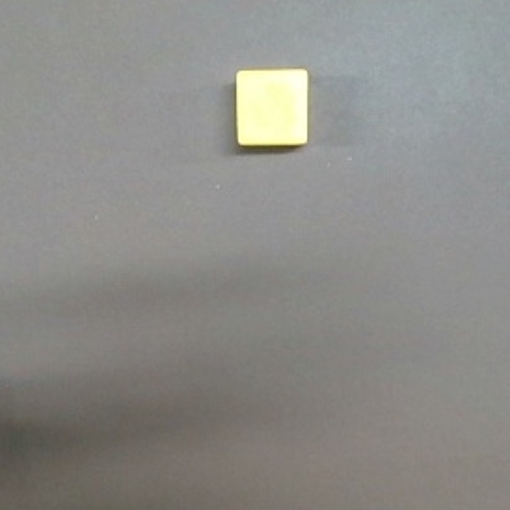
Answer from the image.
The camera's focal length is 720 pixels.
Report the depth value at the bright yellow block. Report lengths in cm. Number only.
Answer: 50.6
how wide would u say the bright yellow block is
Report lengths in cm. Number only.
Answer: 4.9
